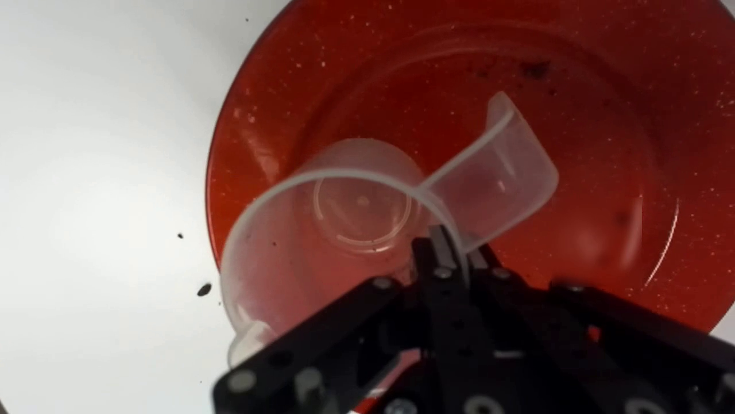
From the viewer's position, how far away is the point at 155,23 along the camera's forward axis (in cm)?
20.3

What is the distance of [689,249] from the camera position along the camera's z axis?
205mm

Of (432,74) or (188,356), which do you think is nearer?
(432,74)

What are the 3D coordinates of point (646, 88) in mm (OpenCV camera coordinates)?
(121, -51, 183)

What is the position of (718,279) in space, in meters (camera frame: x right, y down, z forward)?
(0.171, 0.035, 0.206)

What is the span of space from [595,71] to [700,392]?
0.451 feet

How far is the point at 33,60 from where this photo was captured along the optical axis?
0.216 metres

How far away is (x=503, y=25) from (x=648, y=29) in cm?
5.8

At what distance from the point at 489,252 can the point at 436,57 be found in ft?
0.296

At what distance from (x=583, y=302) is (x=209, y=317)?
0.756 ft

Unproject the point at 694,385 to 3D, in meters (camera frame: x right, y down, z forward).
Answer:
(0.074, 0.040, 0.096)

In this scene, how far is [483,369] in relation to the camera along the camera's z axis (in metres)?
0.083

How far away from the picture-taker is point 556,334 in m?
0.095

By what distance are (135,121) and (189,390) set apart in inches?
7.60

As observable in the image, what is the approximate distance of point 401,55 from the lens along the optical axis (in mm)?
183

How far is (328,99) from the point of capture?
0.189 meters

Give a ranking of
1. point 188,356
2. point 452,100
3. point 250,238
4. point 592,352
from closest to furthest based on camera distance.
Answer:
1. point 592,352
2. point 250,238
3. point 452,100
4. point 188,356

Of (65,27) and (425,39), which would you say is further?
(65,27)

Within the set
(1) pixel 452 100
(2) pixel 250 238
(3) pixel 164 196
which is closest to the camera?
(2) pixel 250 238

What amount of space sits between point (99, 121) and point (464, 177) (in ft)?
0.634

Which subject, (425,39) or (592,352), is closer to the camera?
(592,352)

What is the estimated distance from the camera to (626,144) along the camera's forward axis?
19.8 cm

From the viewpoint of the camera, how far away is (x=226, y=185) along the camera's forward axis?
199mm
